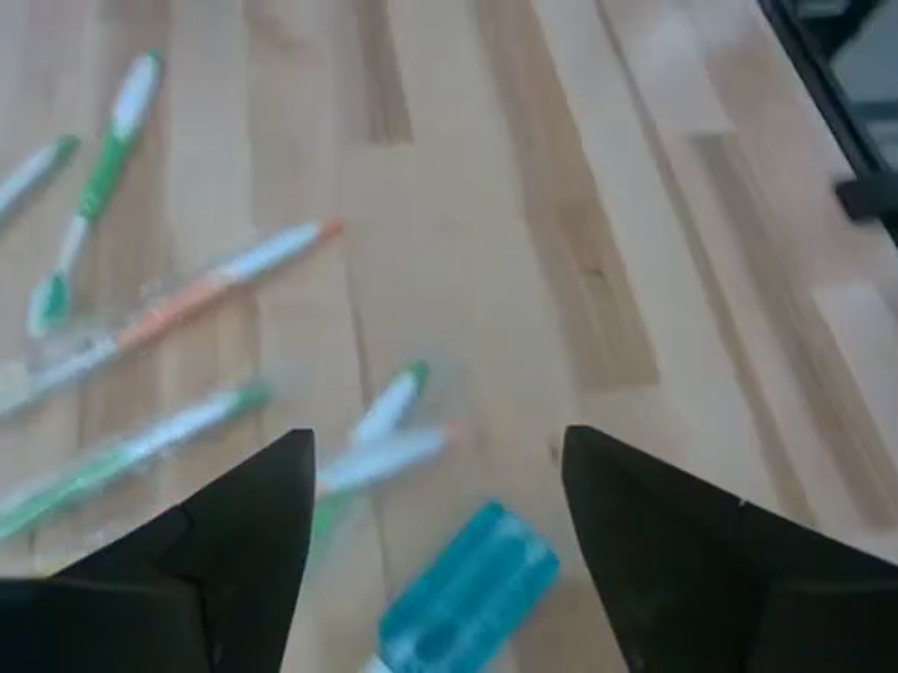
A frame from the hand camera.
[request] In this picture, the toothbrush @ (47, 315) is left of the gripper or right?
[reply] left
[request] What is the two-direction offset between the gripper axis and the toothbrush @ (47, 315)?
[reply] 16.8 centimetres left, 2.7 centimetres down
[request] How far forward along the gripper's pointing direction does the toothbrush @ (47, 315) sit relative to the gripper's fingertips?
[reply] 16.6 centimetres
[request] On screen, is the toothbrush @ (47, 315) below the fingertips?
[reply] no
